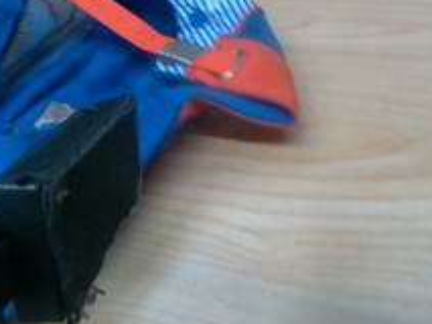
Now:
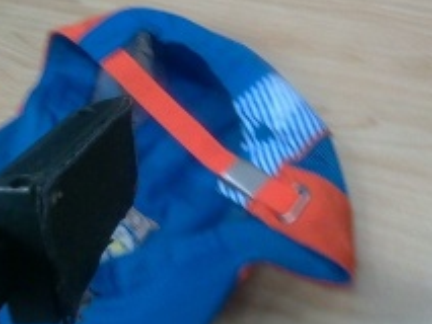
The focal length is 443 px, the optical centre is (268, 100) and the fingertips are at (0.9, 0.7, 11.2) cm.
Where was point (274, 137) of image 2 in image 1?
[207, 19]
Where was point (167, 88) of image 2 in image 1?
out of view
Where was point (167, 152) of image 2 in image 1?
[106, 58]
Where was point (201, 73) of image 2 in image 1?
out of view
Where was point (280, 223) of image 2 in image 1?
[220, 81]
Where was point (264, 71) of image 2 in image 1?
out of view
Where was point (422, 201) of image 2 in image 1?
[359, 72]
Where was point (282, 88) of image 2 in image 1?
out of view
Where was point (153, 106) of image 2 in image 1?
[84, 0]
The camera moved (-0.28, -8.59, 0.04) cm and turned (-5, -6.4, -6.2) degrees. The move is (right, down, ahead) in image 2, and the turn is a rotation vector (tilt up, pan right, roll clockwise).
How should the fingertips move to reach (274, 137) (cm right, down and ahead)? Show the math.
In image 1: (207, 19)
Lens distortion: small
Without the rotation = (207, 19) rotated by (5, 6.4, 6.2) degrees = (267, -24)
Parallax in y = -24 − 137 = -161 px
Pixels from centre = -24 − 100 = -124 px
Depth = (focal length × move down − pixels from centre × move ahead) / parallax = (443 × (-8.59) − (-124) × 0.04) / (-161) = (-3805.37 − (-4.96)) / (-161) = -3800.41 / (-161) = 23.6 cm
Right of the camera = (x − centre x) × depth / focal length = (274 − 268) × 23.6 / 443 = 0.3 cm
Down from the camera = (y − centre y) × depth / focal length = (137 − 100) × 23.6 / 443 = 2.0 cm
From the fingertips = (right, down, depth) − fingertips = (0.3, 2.0, 23.6) − (0.9, 0.7, 11.2) = (-0.6, 1.3, 12.4) cm
Between the fingers? no
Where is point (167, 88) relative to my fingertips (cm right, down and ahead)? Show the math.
In image 1: out of view, so can't triangulate
Estimated depth ≈ 25.7 cm
Right of the camera = (x − centre x) × depth / focal length = (167 − 268) × 25.7 / 443 = -5.9 cm
Down from the camera = (y − centre y) × depth / focal length = (88 − 100) × 25.7 / 443 = -0.7 cm
From the fingertips = (right, down, depth) − fingertips = (-5.9, -0.7, 25.7) − (0.9, 0.7, 11.2) = (-6.8, -1.4, 14.5) cm
Between the fingers? no
